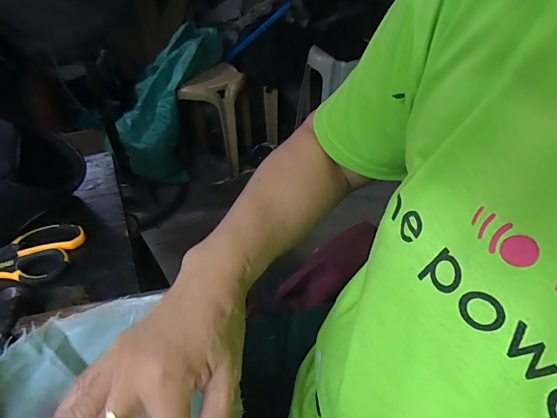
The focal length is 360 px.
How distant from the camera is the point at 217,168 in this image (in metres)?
1.730

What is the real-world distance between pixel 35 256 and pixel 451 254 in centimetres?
40.5

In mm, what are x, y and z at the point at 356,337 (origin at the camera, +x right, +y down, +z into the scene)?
(50, 82, 234)

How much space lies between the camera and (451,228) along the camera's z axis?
0.190 metres

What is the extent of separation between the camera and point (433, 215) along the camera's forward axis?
201mm

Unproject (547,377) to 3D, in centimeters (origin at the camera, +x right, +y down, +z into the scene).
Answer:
(11.3, 7.1, 15.3)

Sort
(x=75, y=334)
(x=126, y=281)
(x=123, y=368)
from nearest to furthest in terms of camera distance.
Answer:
(x=123, y=368) < (x=75, y=334) < (x=126, y=281)

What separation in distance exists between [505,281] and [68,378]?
263mm

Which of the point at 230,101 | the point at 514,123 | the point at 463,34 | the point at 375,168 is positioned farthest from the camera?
the point at 230,101

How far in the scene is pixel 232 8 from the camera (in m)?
1.742

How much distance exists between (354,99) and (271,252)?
5.44 inches

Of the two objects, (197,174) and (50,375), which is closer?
(50,375)

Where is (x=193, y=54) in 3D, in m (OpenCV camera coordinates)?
(-0.341, -0.621, 1.465)

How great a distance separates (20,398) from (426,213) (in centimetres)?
26.2

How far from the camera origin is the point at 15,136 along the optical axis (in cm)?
41.0

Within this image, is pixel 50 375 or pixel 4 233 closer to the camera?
pixel 50 375

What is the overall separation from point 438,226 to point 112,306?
22.4cm

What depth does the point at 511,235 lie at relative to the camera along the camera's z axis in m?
0.163

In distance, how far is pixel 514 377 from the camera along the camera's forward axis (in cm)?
16.7

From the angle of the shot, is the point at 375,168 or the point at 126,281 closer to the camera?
the point at 375,168

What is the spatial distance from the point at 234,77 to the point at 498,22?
1.397 m

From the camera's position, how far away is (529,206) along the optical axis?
0.520 feet

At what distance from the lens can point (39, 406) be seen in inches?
8.78
